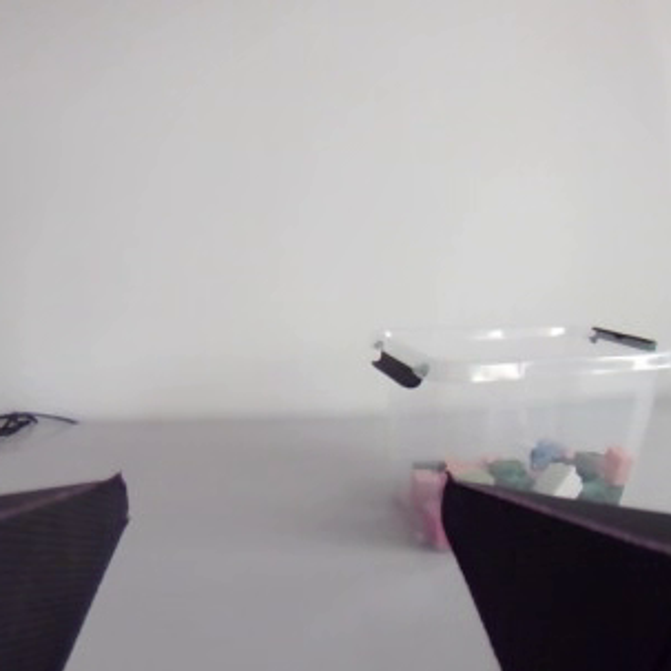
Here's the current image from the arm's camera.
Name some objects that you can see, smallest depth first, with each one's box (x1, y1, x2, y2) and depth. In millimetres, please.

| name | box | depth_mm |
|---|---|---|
| colored block | [529, 441, 571, 472] | 387 |
| colored block | [487, 458, 534, 489] | 392 |
| colored block | [574, 452, 602, 483] | 396 |
| colored block | [534, 463, 582, 498] | 398 |
| colored block | [600, 447, 633, 487] | 399 |

